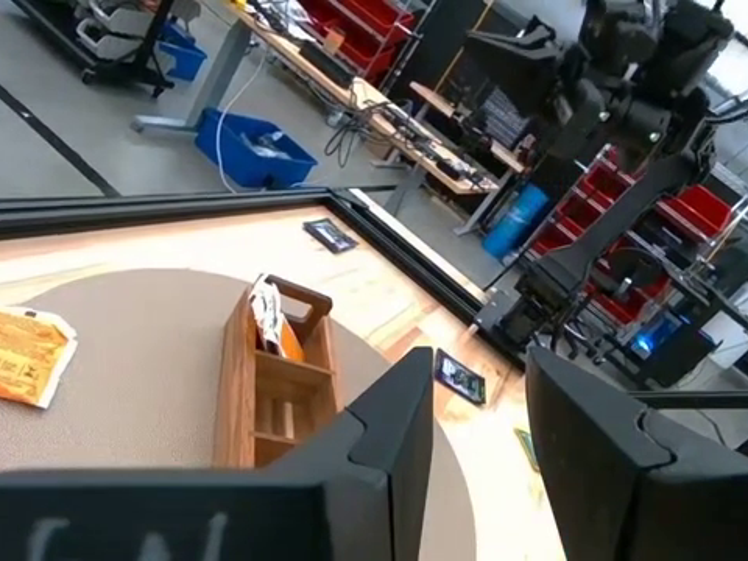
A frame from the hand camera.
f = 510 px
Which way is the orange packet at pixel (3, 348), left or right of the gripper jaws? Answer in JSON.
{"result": "left"}
